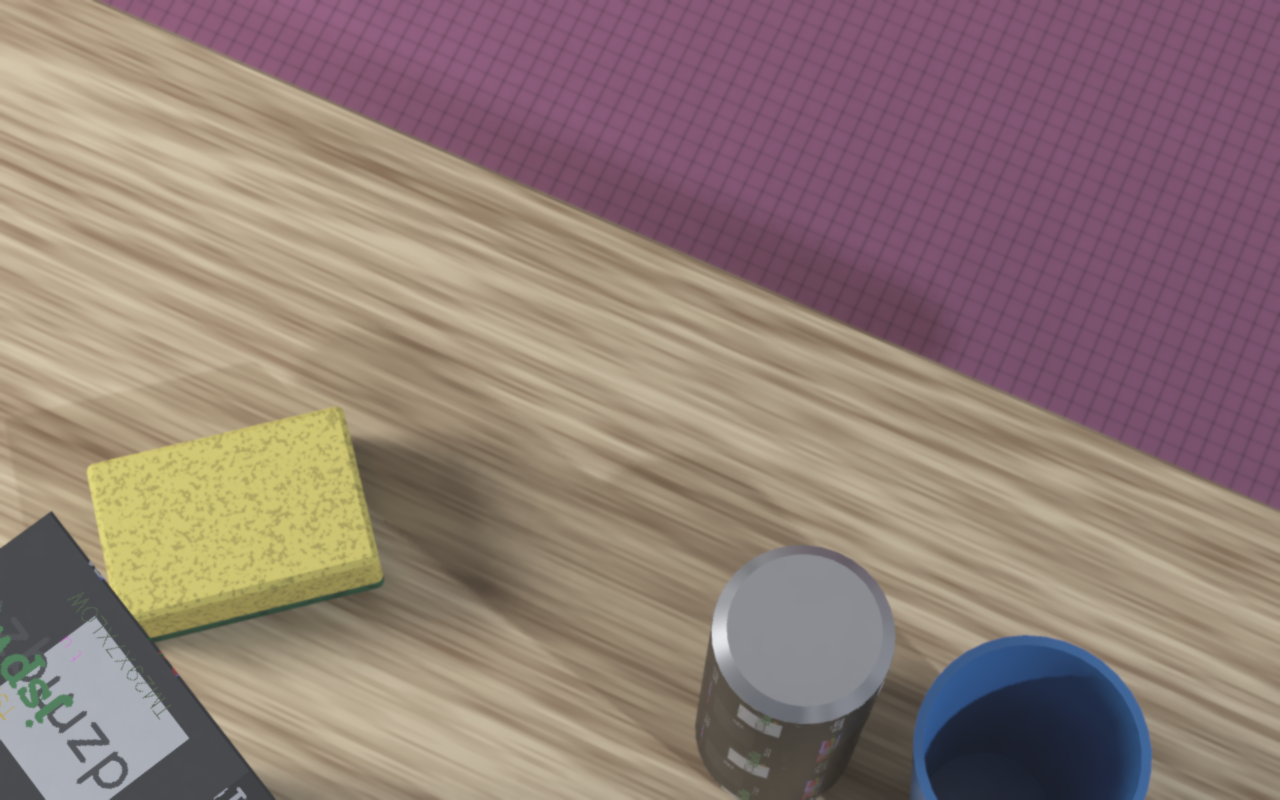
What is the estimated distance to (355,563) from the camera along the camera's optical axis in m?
0.887

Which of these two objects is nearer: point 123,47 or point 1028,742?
point 1028,742

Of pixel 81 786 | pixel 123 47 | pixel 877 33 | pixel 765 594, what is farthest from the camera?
pixel 877 33

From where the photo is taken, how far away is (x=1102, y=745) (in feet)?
2.721

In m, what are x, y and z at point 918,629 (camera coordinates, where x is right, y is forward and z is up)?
(0.094, 0.915, -0.078)

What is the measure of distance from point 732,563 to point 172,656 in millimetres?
191

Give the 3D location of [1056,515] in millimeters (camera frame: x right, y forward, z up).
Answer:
(143, 930, -40)

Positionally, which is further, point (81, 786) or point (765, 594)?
point (765, 594)

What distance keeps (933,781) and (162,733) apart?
0.350m

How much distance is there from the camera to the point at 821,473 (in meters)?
0.933

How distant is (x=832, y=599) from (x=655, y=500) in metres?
0.159

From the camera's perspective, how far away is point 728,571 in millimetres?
921

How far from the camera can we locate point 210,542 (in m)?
0.887

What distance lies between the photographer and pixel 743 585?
2.560 ft

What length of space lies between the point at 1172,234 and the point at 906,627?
97.4cm

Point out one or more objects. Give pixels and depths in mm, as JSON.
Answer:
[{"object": "sponge", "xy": [236, 525], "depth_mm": 890}]

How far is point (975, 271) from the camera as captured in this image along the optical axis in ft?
5.972

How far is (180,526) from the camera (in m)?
0.889
